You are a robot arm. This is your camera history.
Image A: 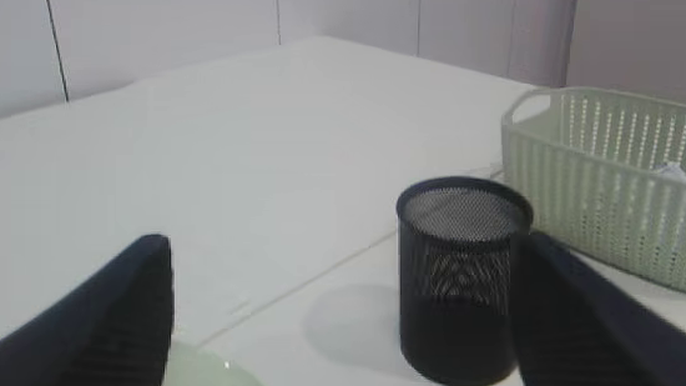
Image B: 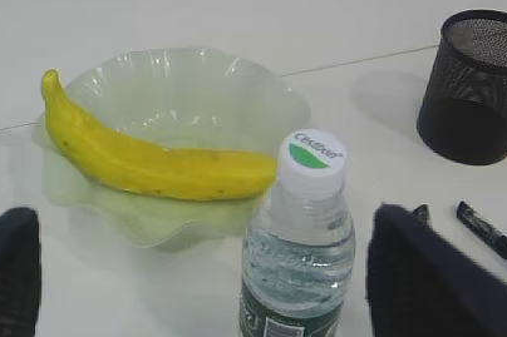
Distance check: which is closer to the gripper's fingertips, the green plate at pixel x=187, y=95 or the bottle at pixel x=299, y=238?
the bottle
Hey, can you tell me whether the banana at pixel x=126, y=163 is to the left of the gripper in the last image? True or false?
true
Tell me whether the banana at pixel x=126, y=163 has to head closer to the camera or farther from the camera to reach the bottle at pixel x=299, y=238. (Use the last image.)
closer
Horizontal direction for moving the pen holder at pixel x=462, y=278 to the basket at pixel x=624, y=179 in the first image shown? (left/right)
right
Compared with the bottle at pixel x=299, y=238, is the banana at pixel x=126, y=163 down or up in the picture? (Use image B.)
up
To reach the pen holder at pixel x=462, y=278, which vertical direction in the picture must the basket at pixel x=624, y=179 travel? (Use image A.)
down
